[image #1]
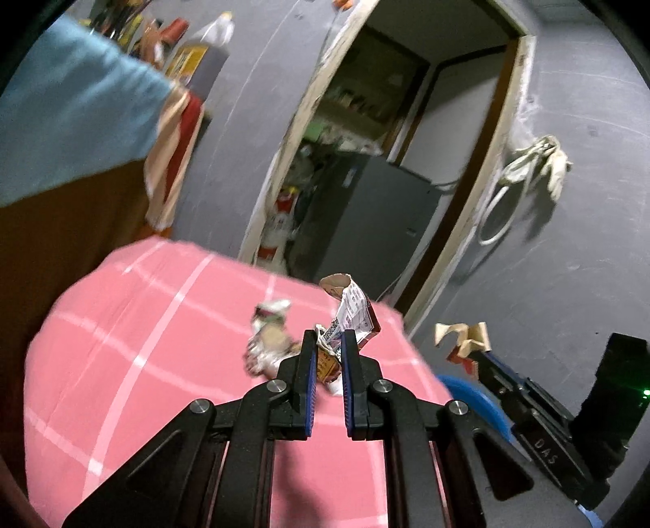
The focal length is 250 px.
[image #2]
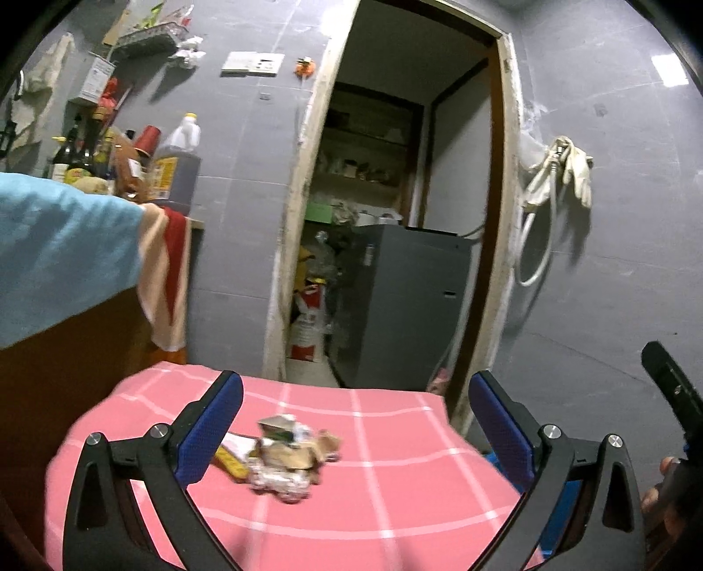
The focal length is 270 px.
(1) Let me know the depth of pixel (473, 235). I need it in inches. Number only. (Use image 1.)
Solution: 33.9
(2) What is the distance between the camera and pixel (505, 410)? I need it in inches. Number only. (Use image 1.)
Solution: 4.4
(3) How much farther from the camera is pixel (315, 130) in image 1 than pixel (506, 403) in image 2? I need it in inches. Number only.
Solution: 59.2
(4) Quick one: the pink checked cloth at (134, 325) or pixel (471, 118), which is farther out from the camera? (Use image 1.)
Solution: pixel (471, 118)
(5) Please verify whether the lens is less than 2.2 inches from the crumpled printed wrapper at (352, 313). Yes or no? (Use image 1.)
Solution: No
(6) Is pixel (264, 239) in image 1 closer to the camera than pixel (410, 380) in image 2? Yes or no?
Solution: No
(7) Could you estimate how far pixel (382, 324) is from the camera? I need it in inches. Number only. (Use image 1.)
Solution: 15.7
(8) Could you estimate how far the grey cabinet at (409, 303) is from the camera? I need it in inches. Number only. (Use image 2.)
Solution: 45.8
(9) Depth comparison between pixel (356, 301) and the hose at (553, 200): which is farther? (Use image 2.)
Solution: pixel (356, 301)
